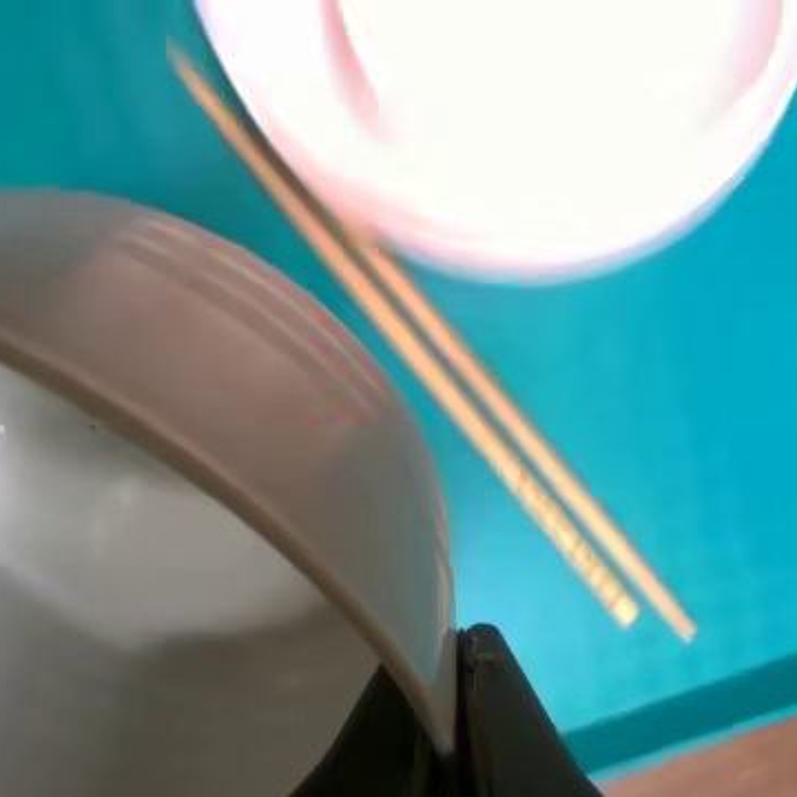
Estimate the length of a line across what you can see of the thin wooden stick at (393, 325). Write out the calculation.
True span: about 24.9 cm
Opposite edges: (168, 49), (634, 621)
Apparent span = sqrt((634 - 168)^2 + (621 - 49)^2) = 738 px
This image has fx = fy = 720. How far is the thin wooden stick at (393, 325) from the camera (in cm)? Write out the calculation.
Distance = focal length * true span / apparent span = 720 * 24.9 / 738 = 24.3 cm
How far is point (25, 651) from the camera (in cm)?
13.1
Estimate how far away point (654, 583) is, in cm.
27.3
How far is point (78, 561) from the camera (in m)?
0.136
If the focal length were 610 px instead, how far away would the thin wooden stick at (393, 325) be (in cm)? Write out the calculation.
Distance = focal length * true span / apparent span = 610 * 24.9 / 738 = 20.6 cm
